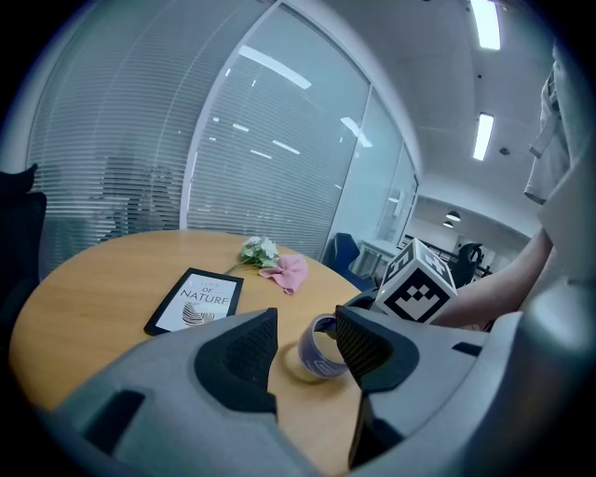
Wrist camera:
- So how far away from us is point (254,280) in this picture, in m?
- 0.395 metres
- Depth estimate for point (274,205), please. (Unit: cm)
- 83.9 centimetres
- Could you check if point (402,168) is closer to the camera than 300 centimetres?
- Yes
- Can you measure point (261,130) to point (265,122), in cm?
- 5.6 centimetres
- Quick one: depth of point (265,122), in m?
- 0.612 metres
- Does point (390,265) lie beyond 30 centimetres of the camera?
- No
